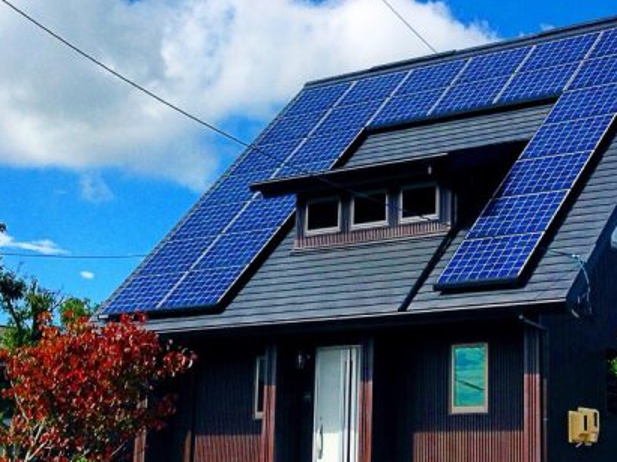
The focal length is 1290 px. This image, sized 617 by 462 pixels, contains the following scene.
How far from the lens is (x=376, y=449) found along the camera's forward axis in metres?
20.9

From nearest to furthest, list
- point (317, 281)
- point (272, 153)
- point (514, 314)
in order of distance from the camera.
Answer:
point (514, 314) < point (317, 281) < point (272, 153)

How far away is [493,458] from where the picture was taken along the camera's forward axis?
20016 millimetres

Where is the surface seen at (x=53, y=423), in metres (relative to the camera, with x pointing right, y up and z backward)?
(-4.21, -3.19, -21.46)

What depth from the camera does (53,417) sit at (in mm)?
21414

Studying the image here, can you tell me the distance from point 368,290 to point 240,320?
2.46 metres

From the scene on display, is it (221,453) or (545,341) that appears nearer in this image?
(545,341)

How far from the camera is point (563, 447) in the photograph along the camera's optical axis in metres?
19.8

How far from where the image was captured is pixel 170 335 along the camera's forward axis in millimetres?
23129

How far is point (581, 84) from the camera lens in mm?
22879

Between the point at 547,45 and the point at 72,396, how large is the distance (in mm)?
11403

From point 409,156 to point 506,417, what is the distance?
5492mm

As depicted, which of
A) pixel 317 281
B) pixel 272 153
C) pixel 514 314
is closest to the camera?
pixel 514 314

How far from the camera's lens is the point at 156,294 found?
24.2 metres

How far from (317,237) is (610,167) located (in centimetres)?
555

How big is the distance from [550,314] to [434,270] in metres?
2.35

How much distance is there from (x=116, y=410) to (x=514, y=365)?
6.63m

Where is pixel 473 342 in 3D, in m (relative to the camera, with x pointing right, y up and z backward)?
(2.64, -1.79, -20.59)

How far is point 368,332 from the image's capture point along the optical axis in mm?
21231

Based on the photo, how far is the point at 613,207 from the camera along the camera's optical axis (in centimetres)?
1999

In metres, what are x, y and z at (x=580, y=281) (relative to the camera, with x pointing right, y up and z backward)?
(4.01, -0.74, -18.94)

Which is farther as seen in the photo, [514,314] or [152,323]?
[152,323]

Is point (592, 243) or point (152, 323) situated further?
point (152, 323)
